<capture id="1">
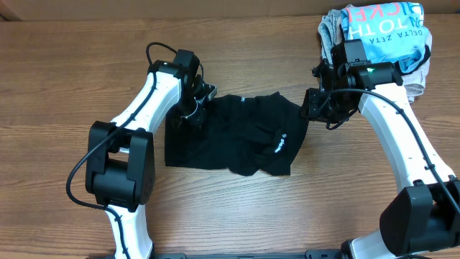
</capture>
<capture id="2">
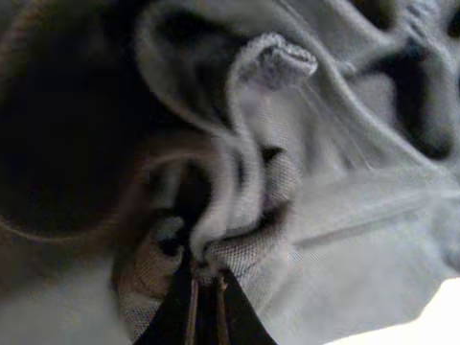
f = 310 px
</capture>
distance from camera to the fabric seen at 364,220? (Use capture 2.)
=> about 13.6 centimeters
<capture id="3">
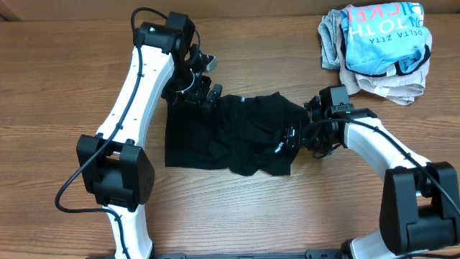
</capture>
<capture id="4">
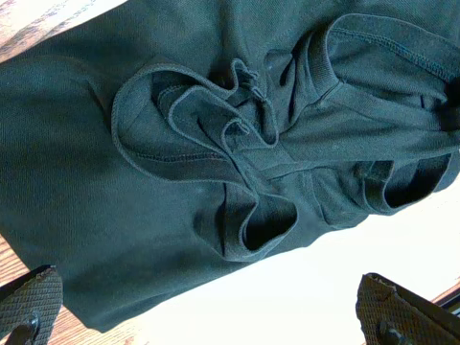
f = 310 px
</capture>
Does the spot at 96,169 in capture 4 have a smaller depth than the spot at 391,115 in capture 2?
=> no
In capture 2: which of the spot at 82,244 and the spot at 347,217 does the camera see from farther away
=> the spot at 347,217
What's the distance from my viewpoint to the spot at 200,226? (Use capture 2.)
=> about 10.5 centimeters
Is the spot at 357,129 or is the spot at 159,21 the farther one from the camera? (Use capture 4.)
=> the spot at 357,129
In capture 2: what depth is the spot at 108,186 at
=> about 10.1 centimeters
